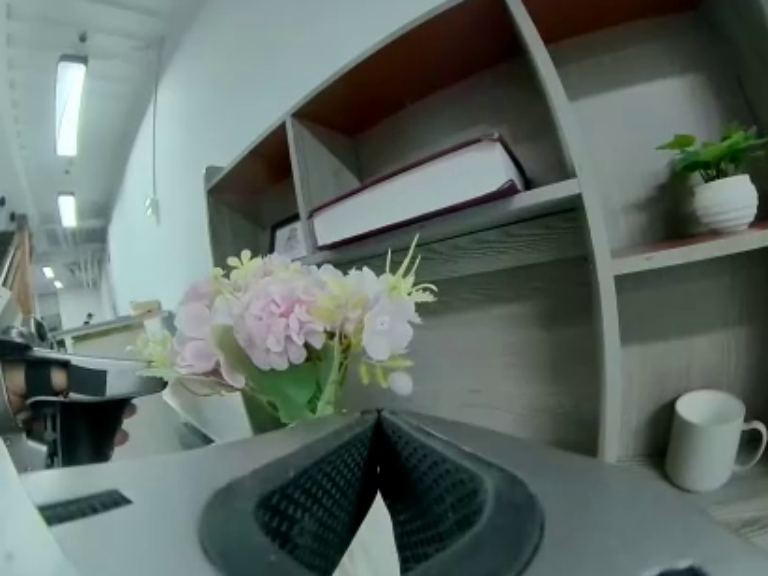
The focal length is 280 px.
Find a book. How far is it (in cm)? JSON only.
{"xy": [471, 172], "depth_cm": 20.8}
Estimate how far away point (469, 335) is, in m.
0.39
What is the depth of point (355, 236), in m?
0.28
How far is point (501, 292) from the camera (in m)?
0.35
